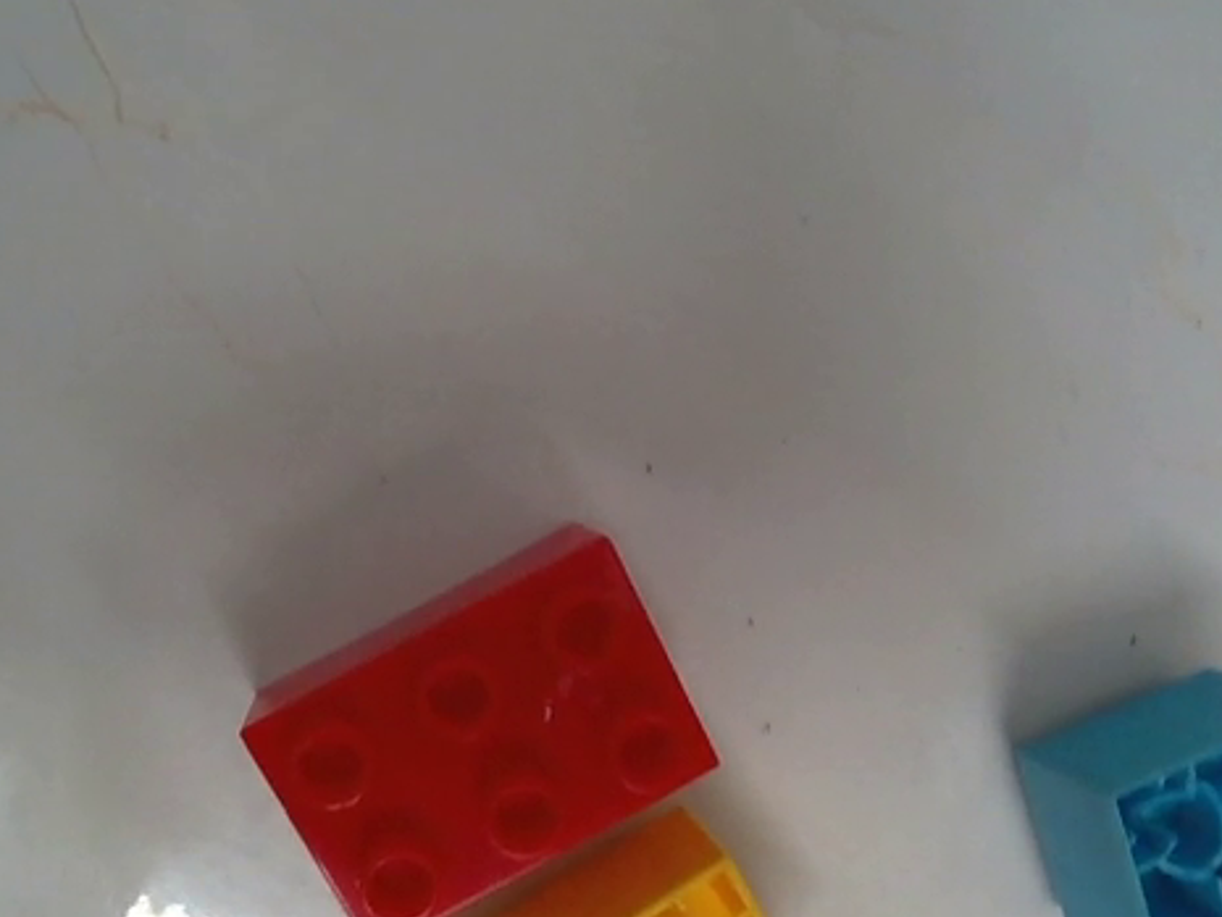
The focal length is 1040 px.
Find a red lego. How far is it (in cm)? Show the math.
Position in the image: (513, 718)
Edge pixels: (301, 831), (657, 639)
Apparent span = √((657 − 301)² + (831 − 639)²) = 404 px
Real span ≈ 4.6 cm
Depth = focal length × real span ÷ apparent span = 1040 × 4.6 ÷ 404 = 11.8 cm
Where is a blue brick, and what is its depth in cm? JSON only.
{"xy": [1186, 805], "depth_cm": 13.5}
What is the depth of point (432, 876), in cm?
12.1
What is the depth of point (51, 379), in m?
0.126
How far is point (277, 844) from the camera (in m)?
0.138
